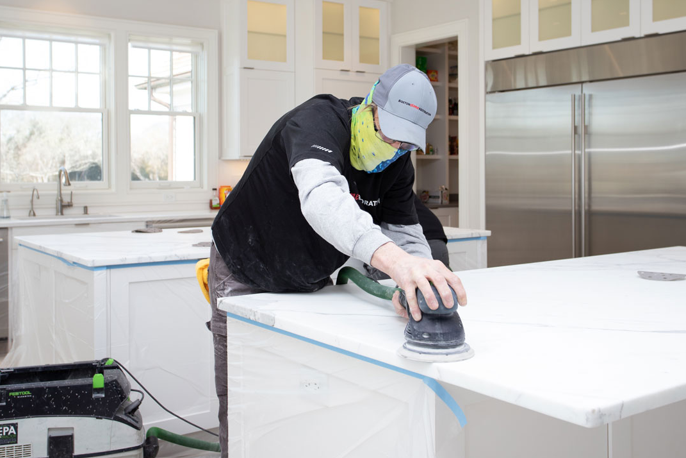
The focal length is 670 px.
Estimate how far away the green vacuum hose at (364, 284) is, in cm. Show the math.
Opposite edges: (338, 270), (398, 289)
Physical span ≈ 12.9 cm
Span in pixels = sqrt((398 - 338)^2 + (289 - 270)^2) = 63 px
Distance = focal length * physical span / span in pixels = 670 * 12.9 / 63 = 137.2 cm
